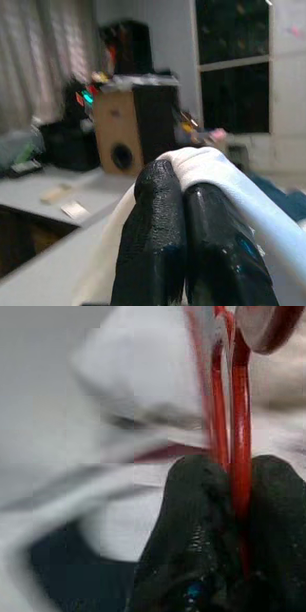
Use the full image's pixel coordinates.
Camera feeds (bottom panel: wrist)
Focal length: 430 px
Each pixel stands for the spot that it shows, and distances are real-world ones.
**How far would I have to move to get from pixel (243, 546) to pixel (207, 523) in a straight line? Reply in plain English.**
The straight-line distance between pixel (243, 546) and pixel (207, 523) is 1.1 cm.

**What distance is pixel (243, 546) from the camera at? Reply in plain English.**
From the lens, pixel (243, 546) is about 7.4 cm away.

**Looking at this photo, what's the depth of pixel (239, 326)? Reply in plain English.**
The distance between the lens and pixel (239, 326) is 7.1 cm.

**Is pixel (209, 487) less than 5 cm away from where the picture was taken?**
no

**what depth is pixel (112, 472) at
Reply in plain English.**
The depth of pixel (112, 472) is 19.4 cm.

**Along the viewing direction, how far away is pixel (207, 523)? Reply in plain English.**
The z-distance from the camera to pixel (207, 523) is 6.7 cm.

